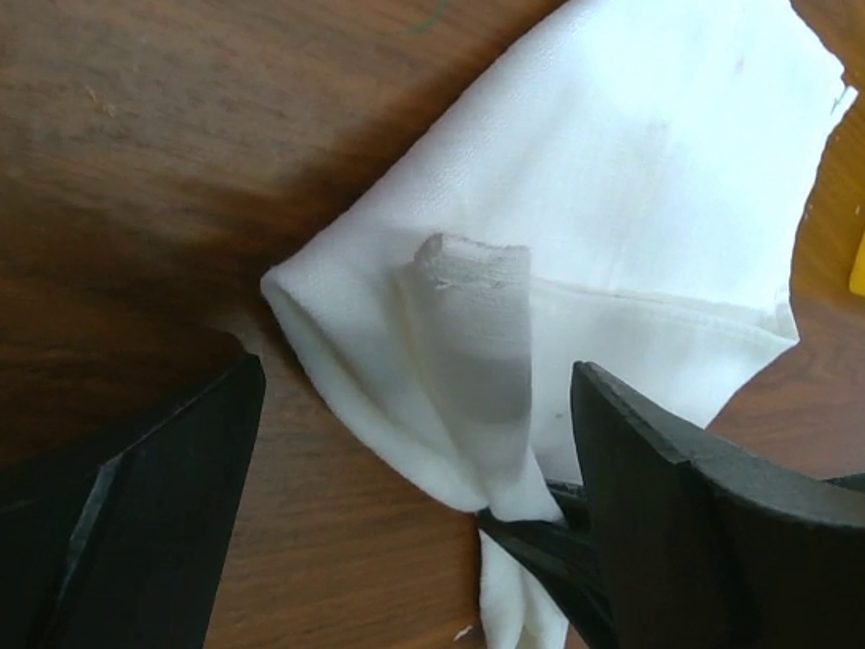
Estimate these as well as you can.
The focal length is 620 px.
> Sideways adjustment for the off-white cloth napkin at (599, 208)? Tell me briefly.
Roughly 61 mm right for the off-white cloth napkin at (599, 208).
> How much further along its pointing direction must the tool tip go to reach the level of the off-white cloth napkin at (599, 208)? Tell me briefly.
80 mm ahead.
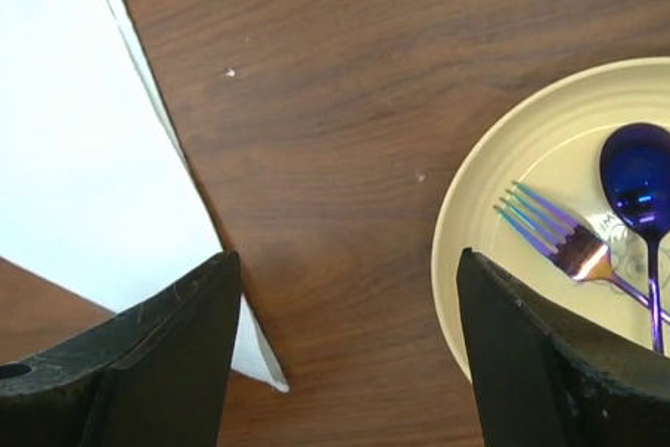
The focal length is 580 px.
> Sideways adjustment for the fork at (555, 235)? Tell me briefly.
Roughly 100 mm right for the fork at (555, 235).
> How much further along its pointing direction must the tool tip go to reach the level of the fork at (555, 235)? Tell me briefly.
83 mm ahead.
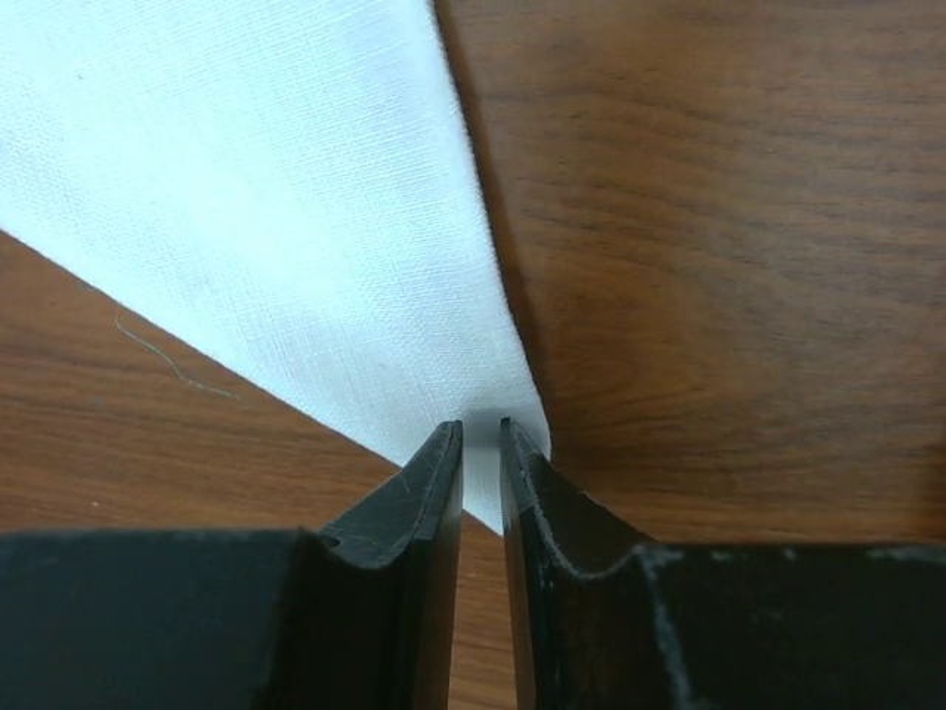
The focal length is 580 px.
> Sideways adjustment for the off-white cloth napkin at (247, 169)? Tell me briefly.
Roughly 53 mm left for the off-white cloth napkin at (247, 169).
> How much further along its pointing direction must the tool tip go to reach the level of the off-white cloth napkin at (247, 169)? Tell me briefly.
37 mm ahead.
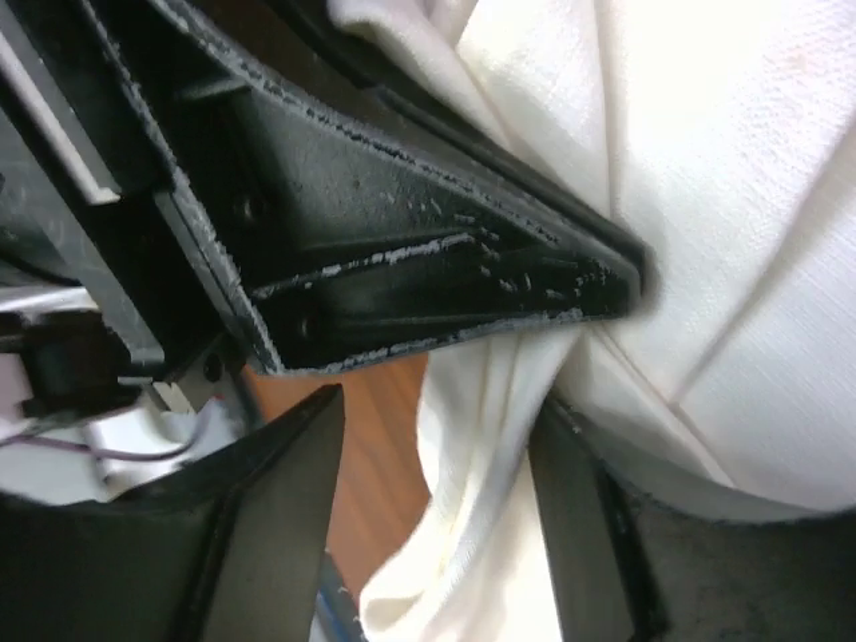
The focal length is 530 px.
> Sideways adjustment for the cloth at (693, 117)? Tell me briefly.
Roughly 47 mm right for the cloth at (693, 117).
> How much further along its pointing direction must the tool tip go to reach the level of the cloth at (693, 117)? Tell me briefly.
7 mm ahead.
